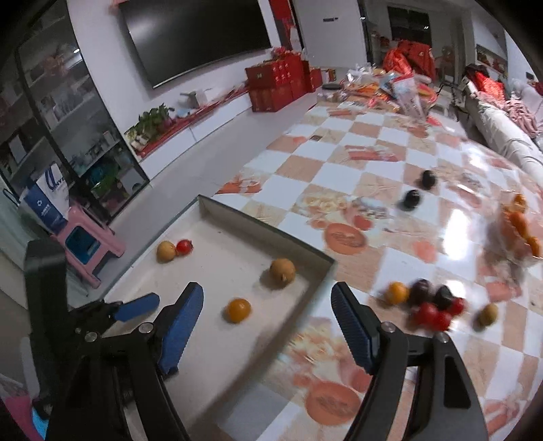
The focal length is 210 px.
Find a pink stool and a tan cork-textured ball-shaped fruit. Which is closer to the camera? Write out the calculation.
Pink stool: at (95, 241), depth ~ 103.0 cm
Tan cork-textured ball-shaped fruit: at (281, 270), depth ~ 19.6 cm
Depths: 19.6 < 103.0
Answer: tan cork-textured ball-shaped fruit
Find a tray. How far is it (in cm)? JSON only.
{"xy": [236, 247], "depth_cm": 24.9}
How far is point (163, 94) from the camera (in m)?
1.46
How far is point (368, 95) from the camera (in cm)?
67.0
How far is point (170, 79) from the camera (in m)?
1.37
